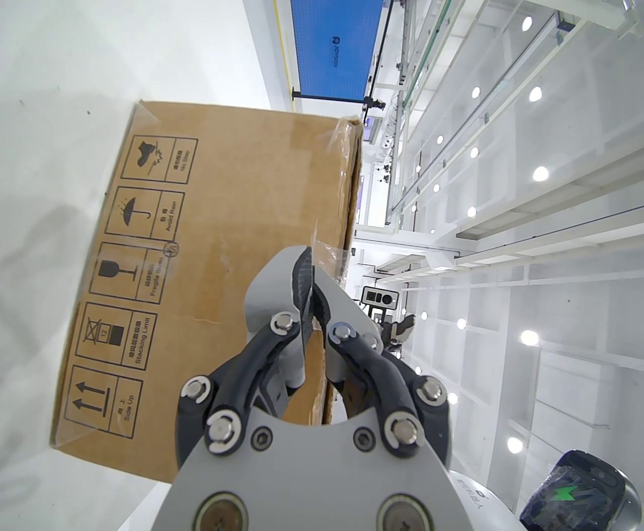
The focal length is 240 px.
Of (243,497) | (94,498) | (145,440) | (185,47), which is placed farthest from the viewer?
(185,47)

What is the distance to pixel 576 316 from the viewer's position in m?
3.658

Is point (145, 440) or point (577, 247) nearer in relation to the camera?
point (145, 440)

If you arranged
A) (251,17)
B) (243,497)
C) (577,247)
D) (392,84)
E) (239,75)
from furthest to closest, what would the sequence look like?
1. (392,84)
2. (577,247)
3. (251,17)
4. (239,75)
5. (243,497)

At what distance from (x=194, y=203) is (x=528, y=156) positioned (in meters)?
5.592

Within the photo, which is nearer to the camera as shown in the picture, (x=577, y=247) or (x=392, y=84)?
(x=577, y=247)

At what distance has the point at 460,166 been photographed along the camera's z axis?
5.530m

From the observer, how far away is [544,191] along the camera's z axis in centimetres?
360.8

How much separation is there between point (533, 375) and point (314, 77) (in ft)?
20.849

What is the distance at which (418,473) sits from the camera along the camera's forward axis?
0.053 m

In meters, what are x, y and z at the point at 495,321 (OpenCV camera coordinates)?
(3.831, 1.014, 4.922)

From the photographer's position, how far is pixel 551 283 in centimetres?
412.0

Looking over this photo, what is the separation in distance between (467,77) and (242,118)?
7.094 metres

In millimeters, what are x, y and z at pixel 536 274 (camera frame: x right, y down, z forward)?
(4298, 27, 4416)

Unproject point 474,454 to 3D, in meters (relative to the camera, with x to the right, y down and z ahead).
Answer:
(3.384, 3.815, 4.755)

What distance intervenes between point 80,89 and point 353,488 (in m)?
0.218

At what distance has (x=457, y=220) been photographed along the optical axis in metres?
5.781

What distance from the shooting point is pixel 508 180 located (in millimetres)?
4281

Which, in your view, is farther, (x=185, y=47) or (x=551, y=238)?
(x=551, y=238)

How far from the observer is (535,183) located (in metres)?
3.767

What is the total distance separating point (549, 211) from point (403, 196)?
3808 mm

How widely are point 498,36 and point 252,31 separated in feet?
16.463

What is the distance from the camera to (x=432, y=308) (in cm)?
695.0
